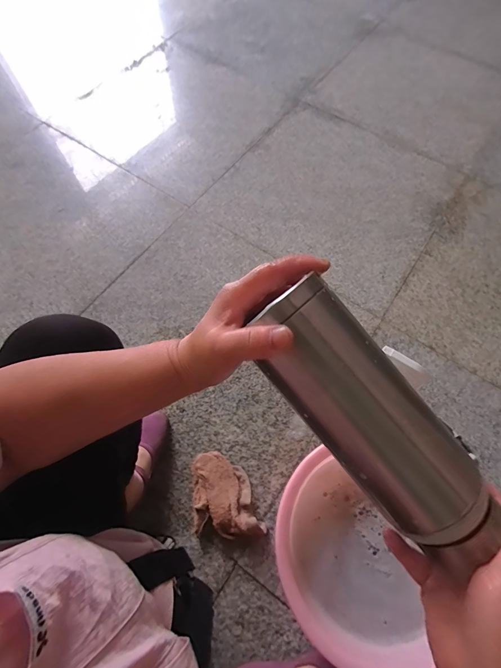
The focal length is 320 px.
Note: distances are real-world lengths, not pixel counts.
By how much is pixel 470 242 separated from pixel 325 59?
974 mm

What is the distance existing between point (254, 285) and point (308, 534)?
513 millimetres

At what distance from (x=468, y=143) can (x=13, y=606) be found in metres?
1.452

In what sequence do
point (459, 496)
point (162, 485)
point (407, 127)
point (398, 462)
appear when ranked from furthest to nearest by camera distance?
1. point (407, 127)
2. point (162, 485)
3. point (398, 462)
4. point (459, 496)

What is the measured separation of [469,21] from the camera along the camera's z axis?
4.692 feet

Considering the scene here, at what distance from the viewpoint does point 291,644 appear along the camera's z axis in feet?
1.754

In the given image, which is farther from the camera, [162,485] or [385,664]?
[162,485]

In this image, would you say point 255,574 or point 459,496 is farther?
point 255,574

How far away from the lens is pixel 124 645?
0.198 metres

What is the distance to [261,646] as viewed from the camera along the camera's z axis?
0.534 meters

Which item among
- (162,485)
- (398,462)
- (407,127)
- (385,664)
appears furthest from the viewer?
(407,127)

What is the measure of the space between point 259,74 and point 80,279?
1000mm

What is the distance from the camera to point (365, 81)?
1204 millimetres

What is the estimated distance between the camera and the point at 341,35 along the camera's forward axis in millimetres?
1374

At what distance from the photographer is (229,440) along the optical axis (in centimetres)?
66.5

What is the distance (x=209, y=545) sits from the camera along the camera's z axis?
58.9cm

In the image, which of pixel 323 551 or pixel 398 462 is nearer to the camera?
pixel 398 462

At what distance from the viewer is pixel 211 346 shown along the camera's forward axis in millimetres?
214

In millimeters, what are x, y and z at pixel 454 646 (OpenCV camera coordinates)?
(129, 197, 203)

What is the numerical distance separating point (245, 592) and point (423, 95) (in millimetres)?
1595

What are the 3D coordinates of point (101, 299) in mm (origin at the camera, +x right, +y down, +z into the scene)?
(-367, -85, 792)

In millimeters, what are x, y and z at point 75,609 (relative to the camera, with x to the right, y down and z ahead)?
(-102, 159, 186)

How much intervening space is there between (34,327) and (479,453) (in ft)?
2.690
